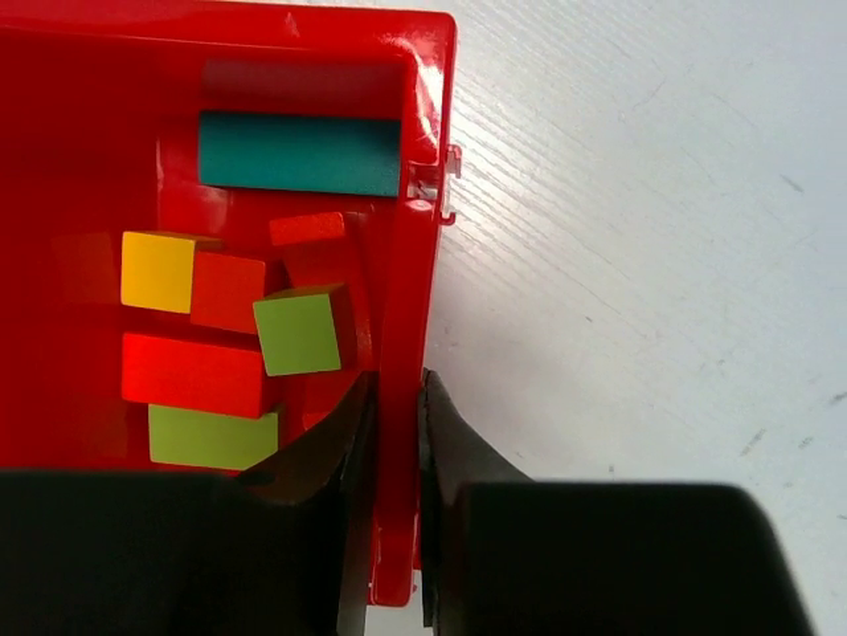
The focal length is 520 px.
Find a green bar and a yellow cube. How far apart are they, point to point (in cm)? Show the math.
Green bar: at (213, 439), depth ≈ 18.5 cm
Yellow cube: at (156, 269), depth ≈ 17.2 cm
Gap in the image plane ≈ 6.1 cm
Depth gap = 18.5 − 17.2 = 1.3 cm
Total distance = √(gap in the image plane² + depth gap²) = √(6.1² + 1.3²) = 6.2 cm
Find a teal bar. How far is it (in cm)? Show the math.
Location: (301, 151)
Opposite edges: (297, 191), (301, 117)
Apparent size = √((301 − 297)² + (191 − 117)²) = 74 px
Physical size ≈ 2.3 cm
Depth = focal length × physical size / apparent size = 520 × 2.3 / 74 = 16.2 cm
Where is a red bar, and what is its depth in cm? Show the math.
Location: (192, 375)
Opposite edges: (123, 366), (268, 385)
Apparent size = √((268 − 123)² + (385 − 366)²) = 146 px
Physical size ≈ 5.2 cm
Depth = focal length × physical size / apparent size = 520 × 5.2 / 146 = 18.5 cm
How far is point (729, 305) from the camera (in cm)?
21.4
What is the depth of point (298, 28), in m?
0.111
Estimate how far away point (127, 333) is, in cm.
17.9
